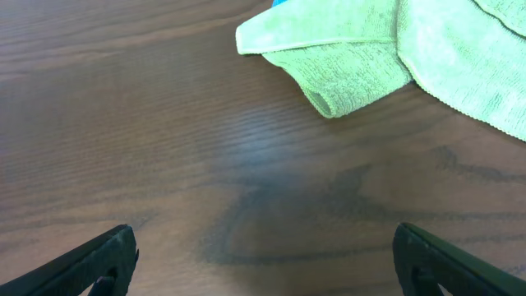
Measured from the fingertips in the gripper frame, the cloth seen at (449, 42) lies fifteen centimetres to the right, six centimetres up and sixteen centimetres forward.
